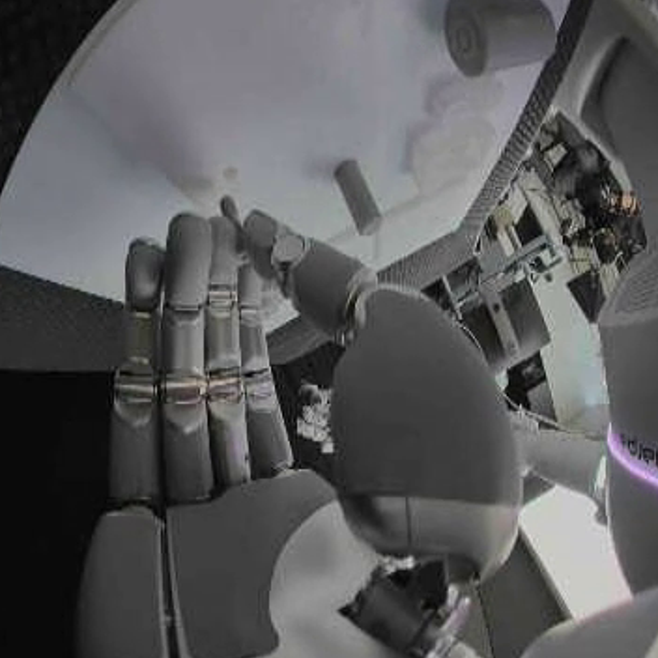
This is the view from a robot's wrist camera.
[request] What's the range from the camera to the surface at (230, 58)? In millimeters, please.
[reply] 72 millimeters
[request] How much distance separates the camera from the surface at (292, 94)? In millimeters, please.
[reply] 100 millimeters
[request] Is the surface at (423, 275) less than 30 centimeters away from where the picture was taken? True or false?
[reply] false
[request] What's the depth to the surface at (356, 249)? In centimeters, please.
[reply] 28.9 centimeters
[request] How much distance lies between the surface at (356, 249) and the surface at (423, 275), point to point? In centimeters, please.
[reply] 37.2 centimeters
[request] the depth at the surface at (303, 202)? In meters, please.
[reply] 0.178 meters
